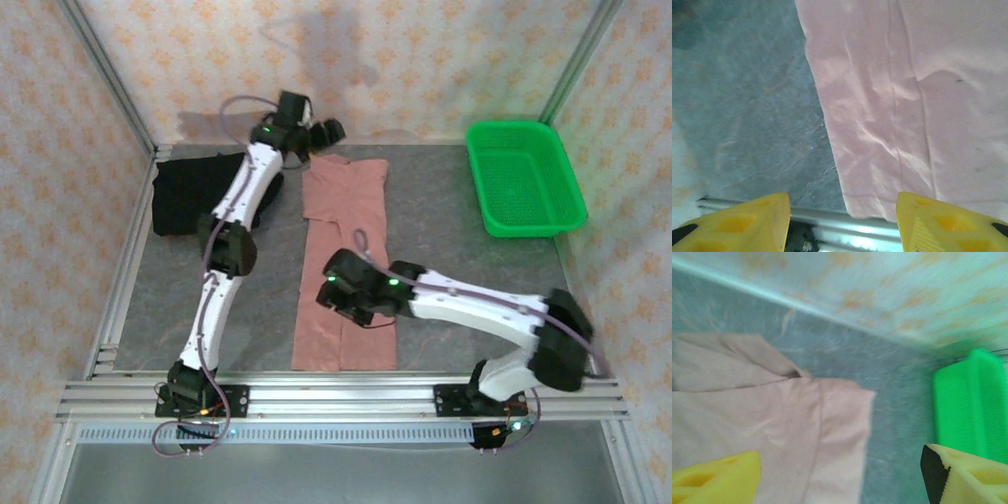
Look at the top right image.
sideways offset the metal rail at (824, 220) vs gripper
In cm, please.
left: 2.7
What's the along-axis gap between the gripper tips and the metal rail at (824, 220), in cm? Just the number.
14.2
